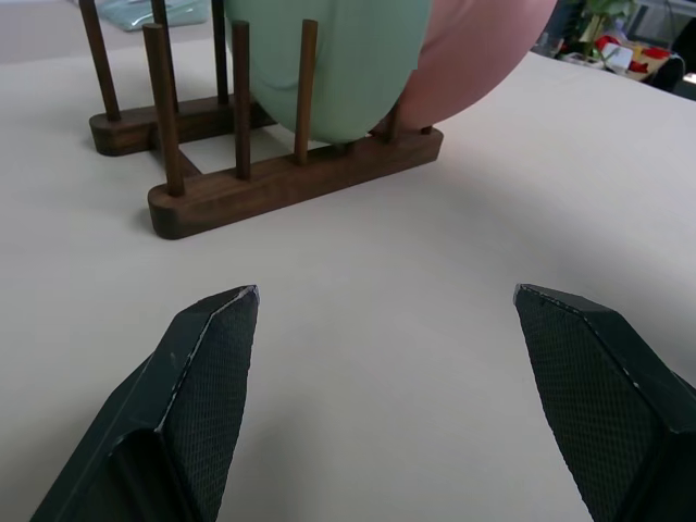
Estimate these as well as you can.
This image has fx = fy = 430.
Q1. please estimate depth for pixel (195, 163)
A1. 27.5 cm

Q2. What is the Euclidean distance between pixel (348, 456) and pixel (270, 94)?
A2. 21.3 cm

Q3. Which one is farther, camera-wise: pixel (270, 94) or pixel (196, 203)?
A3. pixel (270, 94)

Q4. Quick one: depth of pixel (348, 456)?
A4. 13.4 cm

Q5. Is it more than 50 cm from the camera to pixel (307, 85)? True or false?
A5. false

